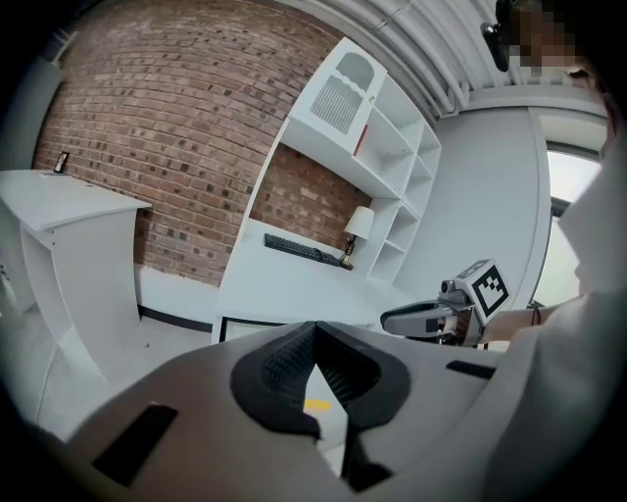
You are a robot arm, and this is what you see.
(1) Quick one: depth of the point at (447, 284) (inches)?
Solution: approximately 7.5 inches
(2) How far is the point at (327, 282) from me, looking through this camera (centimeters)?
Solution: approximately 53.6 centimeters
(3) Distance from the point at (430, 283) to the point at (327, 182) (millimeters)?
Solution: approximately 1065 millimeters
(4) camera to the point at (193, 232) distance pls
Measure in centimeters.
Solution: approximately 67.6 centimeters
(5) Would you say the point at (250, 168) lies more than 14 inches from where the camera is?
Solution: yes
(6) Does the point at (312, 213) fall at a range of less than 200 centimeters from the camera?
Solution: yes
